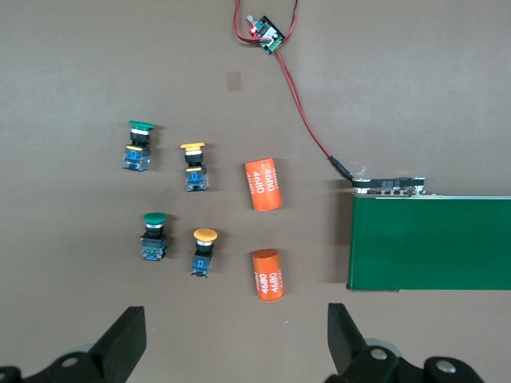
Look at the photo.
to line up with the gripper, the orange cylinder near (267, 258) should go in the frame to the left.
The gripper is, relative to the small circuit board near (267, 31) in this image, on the left.
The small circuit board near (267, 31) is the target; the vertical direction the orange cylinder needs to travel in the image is up.
